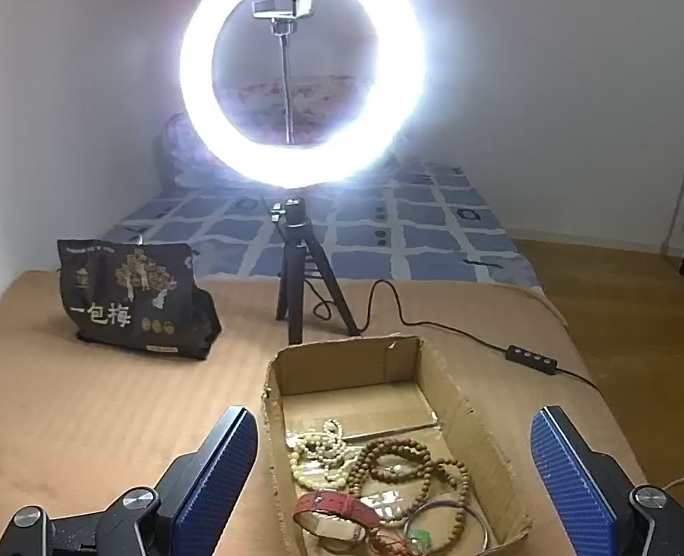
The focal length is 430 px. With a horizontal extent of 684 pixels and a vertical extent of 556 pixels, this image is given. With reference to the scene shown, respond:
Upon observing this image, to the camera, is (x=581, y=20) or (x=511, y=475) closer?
(x=511, y=475)

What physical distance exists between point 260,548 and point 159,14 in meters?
1.373

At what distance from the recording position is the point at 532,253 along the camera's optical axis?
5.455 feet

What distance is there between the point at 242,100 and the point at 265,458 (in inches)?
40.92

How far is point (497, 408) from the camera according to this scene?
0.441m

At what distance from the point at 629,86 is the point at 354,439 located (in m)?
1.841

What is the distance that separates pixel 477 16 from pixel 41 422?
68.94 inches

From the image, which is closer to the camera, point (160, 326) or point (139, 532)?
point (139, 532)

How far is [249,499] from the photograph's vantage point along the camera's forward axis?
13.35 inches

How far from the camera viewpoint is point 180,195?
1.230 metres

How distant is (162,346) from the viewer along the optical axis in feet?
1.689

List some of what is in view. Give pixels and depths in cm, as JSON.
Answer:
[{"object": "black snack bag", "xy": [136, 301], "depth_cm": 51.0}, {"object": "tan bed cover", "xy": [57, 426], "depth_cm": 39.6}]

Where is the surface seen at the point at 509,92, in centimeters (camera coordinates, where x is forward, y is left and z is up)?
(149.3, -64.2, 74.9)

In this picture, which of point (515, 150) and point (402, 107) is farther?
point (515, 150)

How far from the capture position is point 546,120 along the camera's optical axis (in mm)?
1525

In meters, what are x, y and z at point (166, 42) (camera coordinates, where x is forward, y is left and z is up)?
(1.137, 0.581, 0.749)

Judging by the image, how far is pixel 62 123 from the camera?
2.492 ft

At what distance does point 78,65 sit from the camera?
2.514 feet
